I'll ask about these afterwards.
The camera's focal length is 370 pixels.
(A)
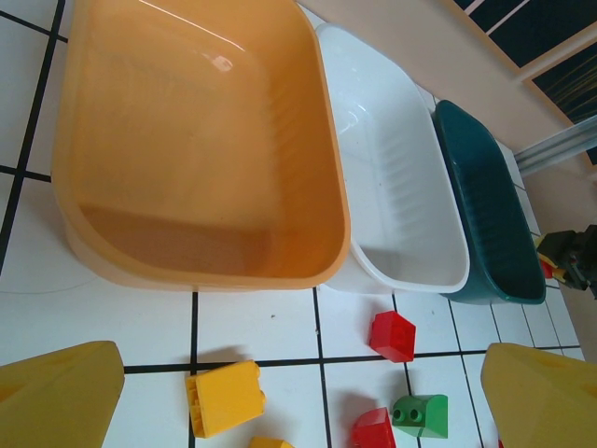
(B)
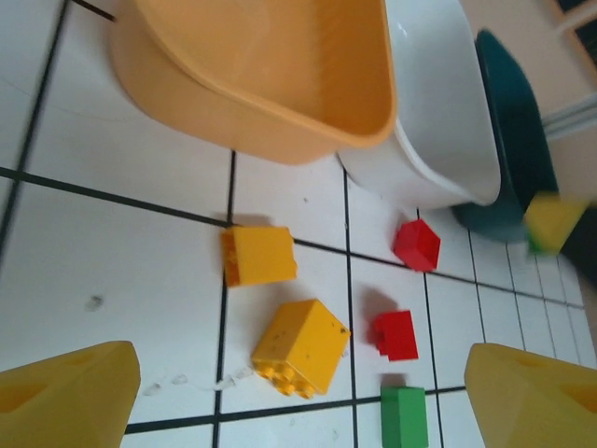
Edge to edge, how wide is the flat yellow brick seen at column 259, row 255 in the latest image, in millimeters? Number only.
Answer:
41
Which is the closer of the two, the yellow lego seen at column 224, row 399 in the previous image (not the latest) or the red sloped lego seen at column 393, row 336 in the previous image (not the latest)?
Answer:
yellow lego
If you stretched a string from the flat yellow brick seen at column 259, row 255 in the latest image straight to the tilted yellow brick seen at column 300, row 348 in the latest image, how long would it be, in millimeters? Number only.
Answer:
53
